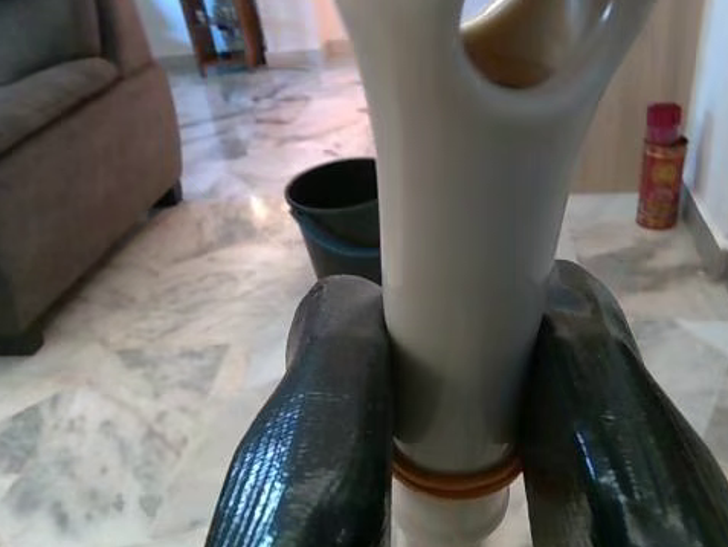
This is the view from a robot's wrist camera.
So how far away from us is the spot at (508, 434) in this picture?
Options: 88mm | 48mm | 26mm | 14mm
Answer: 88mm
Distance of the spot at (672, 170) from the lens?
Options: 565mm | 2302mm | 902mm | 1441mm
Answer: 1441mm
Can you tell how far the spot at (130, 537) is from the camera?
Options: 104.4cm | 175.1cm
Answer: 104.4cm
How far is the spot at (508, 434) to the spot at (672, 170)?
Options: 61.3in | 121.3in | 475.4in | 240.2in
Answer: 61.3in
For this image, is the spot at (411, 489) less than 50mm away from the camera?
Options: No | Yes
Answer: No
